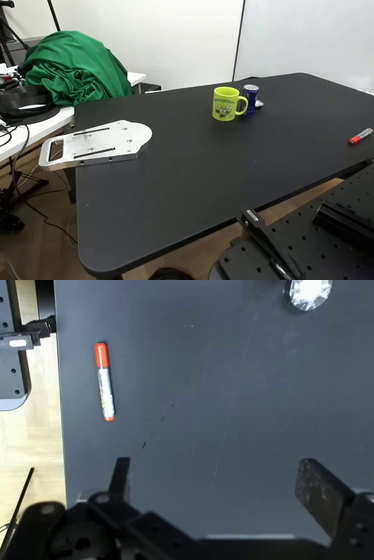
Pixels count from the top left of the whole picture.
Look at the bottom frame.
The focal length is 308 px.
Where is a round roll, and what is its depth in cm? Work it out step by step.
Pixel: (309, 294)
Endpoints: (285, 295), (328, 295)
Span in the image = 328 - 285 = 43 px
True span ~ 6.9 cm
Distance = focal length * true span / span in the image = 308 * 6.9 / 43 = 49.4 cm
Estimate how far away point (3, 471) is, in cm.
135.5
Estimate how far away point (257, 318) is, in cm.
51.9
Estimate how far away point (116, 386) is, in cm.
52.9
